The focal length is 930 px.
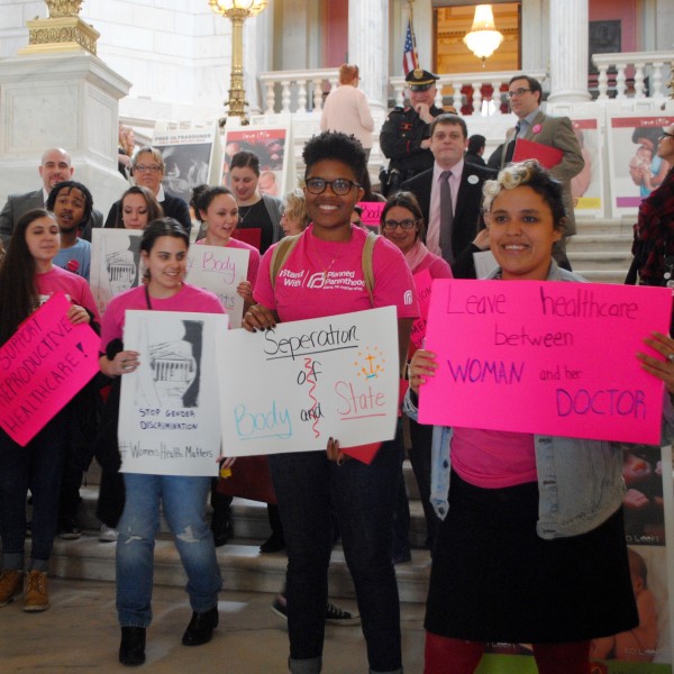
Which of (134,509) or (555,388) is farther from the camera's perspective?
(134,509)

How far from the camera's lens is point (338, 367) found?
2.89 m

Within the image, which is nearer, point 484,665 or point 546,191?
point 546,191

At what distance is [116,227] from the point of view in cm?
513

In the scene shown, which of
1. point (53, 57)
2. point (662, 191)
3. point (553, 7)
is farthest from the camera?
point (553, 7)

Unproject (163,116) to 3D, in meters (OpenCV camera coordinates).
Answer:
(-3.06, -3.90, 16.41)

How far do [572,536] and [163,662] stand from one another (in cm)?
193

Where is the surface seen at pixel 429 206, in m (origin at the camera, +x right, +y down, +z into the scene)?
(0.56, -0.80, 5.66)

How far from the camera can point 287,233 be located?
519cm

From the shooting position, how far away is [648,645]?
313cm

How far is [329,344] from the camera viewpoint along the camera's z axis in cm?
288

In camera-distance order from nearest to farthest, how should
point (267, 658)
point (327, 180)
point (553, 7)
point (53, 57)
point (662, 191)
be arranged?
point (327, 180)
point (267, 658)
point (662, 191)
point (53, 57)
point (553, 7)

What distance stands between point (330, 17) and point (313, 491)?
64.6 ft

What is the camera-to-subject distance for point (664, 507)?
324cm

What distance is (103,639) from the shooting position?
12.6ft

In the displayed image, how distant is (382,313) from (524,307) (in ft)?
1.59

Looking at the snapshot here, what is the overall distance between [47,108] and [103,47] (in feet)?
28.1

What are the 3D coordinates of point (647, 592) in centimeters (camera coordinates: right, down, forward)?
(107, 88, 320)

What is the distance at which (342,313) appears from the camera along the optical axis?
2867mm

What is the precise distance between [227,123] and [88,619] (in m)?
8.89

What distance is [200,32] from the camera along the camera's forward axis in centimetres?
1705

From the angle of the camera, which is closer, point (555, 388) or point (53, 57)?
point (555, 388)

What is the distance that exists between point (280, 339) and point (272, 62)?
18.3 m
